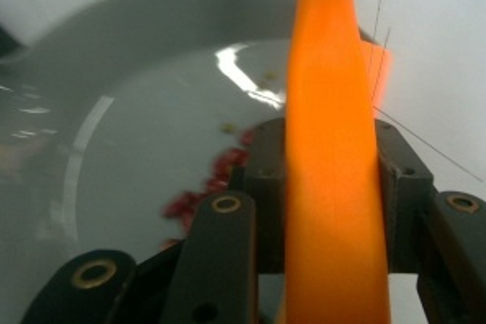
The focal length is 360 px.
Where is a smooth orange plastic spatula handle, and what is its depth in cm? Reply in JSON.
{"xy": [336, 261], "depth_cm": 7.4}
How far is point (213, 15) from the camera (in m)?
0.187
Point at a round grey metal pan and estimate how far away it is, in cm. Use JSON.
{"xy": [95, 115], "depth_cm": 18.4}
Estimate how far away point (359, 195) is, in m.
0.080
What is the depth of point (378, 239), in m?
0.077
